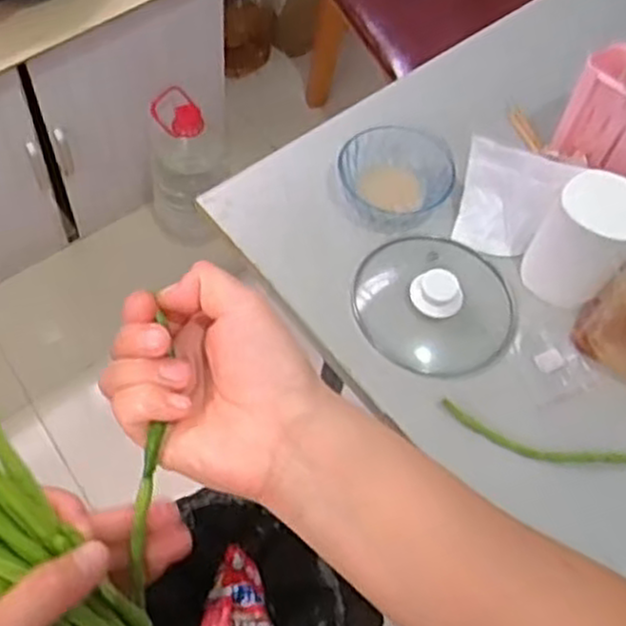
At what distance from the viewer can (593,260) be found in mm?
830

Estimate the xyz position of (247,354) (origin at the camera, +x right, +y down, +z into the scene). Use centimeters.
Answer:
(-2.9, 1.8, 33.4)

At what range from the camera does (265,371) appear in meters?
0.331

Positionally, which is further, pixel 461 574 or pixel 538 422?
pixel 538 422

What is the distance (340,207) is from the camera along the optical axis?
88.1 centimetres

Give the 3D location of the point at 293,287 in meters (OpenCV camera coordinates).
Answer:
(-0.023, -0.028, 0.832)

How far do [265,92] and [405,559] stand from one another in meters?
2.089

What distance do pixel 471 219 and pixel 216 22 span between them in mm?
876

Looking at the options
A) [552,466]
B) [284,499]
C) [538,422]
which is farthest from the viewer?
[538,422]

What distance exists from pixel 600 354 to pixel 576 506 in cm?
15.8

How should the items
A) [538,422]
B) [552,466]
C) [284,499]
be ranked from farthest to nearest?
1. [538,422]
2. [552,466]
3. [284,499]

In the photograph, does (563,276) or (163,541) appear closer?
(163,541)

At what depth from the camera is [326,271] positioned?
2.797ft

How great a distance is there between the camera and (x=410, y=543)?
0.332 meters

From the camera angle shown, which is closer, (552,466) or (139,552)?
(139,552)

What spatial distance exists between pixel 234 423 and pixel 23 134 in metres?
1.253

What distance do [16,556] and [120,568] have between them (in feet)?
0.205

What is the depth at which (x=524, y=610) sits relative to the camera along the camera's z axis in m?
0.333

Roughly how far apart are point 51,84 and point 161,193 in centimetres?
38.8

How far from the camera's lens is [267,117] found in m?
2.298

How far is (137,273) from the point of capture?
73.64 inches

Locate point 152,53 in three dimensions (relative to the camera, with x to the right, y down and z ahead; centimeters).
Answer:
(-32.3, -52.4, 147.0)

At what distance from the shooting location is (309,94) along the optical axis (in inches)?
83.63
